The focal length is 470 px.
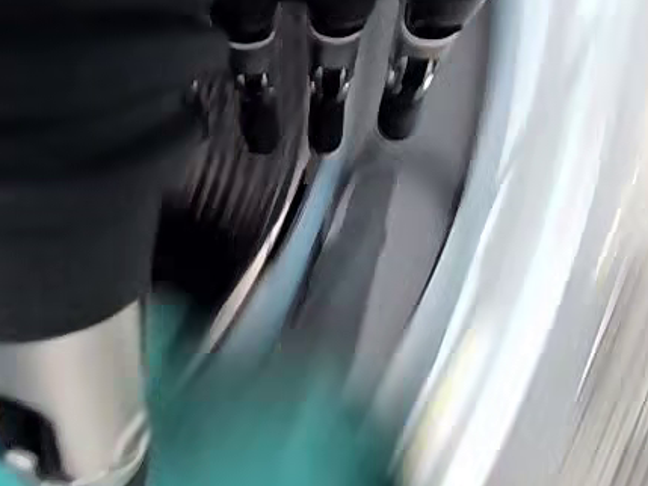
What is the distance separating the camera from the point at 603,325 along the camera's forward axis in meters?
0.14

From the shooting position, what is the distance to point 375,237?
0.14 metres

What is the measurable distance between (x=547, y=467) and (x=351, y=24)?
0.404 feet

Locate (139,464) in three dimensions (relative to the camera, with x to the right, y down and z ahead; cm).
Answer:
(-3.0, 3.6, 7.4)

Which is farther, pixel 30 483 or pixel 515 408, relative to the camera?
pixel 515 408

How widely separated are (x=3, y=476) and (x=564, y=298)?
0.15 metres

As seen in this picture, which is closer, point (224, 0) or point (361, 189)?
point (224, 0)

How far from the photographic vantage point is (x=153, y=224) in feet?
0.20

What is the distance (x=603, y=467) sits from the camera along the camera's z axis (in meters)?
0.14

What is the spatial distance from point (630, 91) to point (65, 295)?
0.569ft

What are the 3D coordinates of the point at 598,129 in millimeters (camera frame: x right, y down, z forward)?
(83, -35, 155)

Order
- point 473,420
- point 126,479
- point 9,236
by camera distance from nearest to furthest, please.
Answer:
point 9,236 < point 126,479 < point 473,420

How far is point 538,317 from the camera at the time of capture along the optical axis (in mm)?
140

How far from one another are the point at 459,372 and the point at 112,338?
0.10 metres

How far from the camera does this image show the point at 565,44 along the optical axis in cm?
15.8

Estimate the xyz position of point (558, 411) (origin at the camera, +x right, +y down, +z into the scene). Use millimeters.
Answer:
(64, 46, 135)

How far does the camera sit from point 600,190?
0.15 metres

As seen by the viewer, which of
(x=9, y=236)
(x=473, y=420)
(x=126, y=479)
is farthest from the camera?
(x=473, y=420)

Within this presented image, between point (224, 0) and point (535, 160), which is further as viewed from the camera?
point (535, 160)

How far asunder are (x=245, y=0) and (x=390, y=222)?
0.07m

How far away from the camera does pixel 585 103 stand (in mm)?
155

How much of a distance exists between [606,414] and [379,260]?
2.95 inches

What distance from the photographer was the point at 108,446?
0.214 feet
